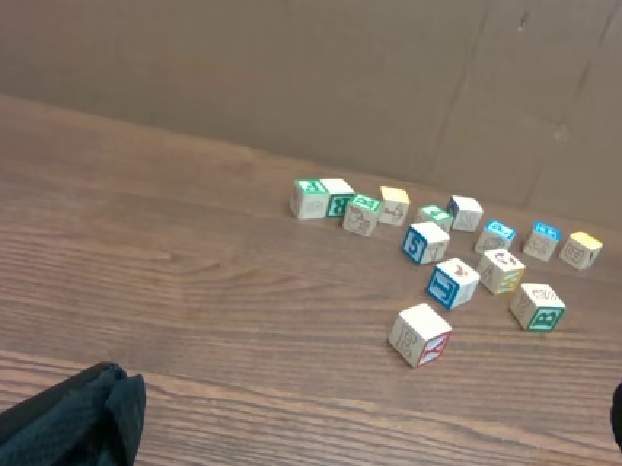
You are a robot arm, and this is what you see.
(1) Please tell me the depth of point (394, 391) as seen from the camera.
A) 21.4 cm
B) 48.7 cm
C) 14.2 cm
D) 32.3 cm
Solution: D
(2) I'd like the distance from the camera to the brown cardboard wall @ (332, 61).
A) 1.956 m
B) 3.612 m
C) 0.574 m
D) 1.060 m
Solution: C
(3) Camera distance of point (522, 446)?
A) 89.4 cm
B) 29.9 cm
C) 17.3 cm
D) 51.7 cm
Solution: B
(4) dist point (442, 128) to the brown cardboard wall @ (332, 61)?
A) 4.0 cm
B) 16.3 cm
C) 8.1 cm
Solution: B
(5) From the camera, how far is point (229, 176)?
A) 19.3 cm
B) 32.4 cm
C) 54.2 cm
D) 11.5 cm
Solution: C
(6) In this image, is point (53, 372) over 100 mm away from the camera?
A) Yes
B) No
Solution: A
